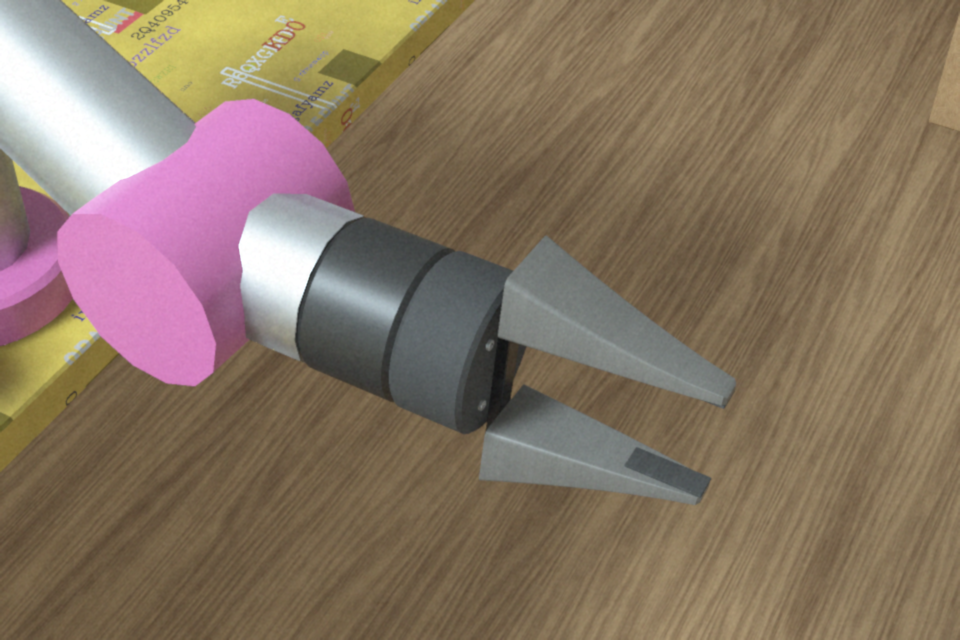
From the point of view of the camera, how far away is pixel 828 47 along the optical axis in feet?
8.060

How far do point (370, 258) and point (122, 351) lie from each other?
0.142 m

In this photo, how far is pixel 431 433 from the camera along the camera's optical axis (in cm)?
182.5

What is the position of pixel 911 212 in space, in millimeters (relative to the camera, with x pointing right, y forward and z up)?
(628, 2152, 156)

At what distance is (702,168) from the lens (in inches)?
87.25

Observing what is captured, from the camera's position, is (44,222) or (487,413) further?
(44,222)

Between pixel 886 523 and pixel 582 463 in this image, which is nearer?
pixel 582 463

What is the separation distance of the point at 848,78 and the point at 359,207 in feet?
2.769

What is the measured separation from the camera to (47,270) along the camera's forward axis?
0.874 metres

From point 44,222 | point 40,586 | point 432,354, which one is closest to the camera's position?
point 432,354

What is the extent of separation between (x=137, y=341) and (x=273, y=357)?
1237 mm

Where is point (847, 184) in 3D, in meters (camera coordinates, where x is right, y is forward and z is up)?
(0.545, 2.196, 0.201)

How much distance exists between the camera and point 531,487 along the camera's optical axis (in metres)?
1.767

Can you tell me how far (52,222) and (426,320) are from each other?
37.9 centimetres

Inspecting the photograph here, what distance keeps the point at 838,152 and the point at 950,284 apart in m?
0.312

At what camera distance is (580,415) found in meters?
0.660

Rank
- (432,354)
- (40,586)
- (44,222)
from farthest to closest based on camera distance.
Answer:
(40,586) > (44,222) > (432,354)

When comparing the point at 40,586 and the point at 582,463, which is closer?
the point at 582,463

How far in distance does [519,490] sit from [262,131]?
113.3 cm

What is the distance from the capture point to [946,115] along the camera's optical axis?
7.497 ft

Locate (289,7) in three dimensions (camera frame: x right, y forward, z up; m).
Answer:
(-0.148, 1.148, 0.242)

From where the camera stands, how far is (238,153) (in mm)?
665

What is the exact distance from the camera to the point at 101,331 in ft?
2.282
